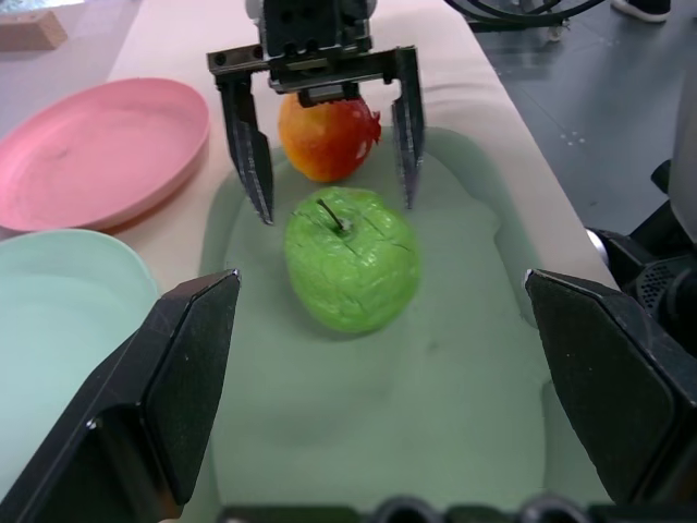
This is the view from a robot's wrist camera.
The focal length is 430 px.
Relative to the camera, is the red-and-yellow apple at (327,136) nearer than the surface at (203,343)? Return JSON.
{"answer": false}
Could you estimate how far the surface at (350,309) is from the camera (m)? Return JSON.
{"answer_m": 0.205}
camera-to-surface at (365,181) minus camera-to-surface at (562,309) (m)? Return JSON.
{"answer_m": 0.220}
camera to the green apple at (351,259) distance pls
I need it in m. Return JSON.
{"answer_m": 0.194}
